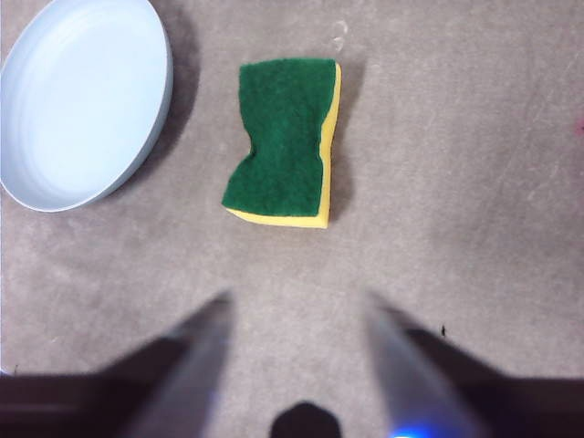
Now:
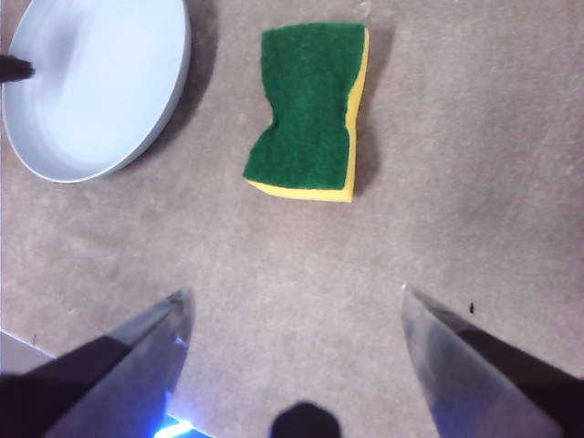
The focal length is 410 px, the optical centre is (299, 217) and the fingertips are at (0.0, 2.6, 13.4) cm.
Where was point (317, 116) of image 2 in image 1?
[292, 146]
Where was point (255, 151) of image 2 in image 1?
[234, 180]
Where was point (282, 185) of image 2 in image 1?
[259, 213]
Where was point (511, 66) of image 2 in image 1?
[474, 97]
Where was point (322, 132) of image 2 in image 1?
[297, 162]
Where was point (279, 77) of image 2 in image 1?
[256, 109]
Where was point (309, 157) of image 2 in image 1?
[285, 185]
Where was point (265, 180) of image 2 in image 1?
[242, 207]
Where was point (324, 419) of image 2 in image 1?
out of view
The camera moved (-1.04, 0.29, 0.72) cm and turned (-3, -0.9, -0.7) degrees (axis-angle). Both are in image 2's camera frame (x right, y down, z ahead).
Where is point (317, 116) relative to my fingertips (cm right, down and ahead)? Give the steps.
Same point in image 1: (292, 146)
Lens distortion: small
Without the rotation = (292, 146) rotated by (3, 0.9, 0.7) degrees = (299, 124)
Shift in x = 299 - 317 = -18 px
Pixels from centre = 299 - 299 = 0 px
Depth = (focal length * move right - pixels from centre * move ahead) / shift = (410 * (-1.04) - 0 * 0.72) / (-18) = (-426.4 - 0) / (-18) = -426.4 / (-18) = 23.7 cm
Right of the camera = (x - centre x) * depth / focal length = (317 - 299) * 23.7 / 410 = 1.0 cm
Down from the camera = (y - centre y) * depth / focal length = (116 - 217) * 23.7 / 410 = -5.8 cm
Offset = (right, down, depth) - fingertips = (1.0, -5.8, 23.7) - (0.0, 2.6, 13.4) = (1.0, -8.4, 10.3) cm
Between the fingers? no
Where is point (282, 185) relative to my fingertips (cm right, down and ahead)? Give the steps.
Same point in image 1: (259, 213)
Lens distortion: small
Without the rotation = (259, 213) rotated by (3, 0.9, 0.7) degrees = (266, 191)
Shift in x = 266 - 282 = -16 px
Pixels from centre = 266 - 299 = -33 px
Depth = (focal length * move right - pixels from centre * move ahead) / shift = (410 * (-1.04) - (-33) * 0.72) / (-16) = (-426.4 - (-23.76)) / (-16) = -402.64 / (-16) = 25.2 cm
Right of the camera = (x - centre x) * depth / focal length = (282 - 299) * 25.2 / 410 = -1.0 cm
Down from the camera = (y - centre y) * depth / focal length = (185 - 217) * 25.2 / 410 = -2.0 cm
Offset = (right, down, depth) - fingertips = (-1.0, -2.0, 25.2) - (0.0, 2.6, 13.4) = (-1.0, -4.6, 11.8) cm
Between the fingers? no
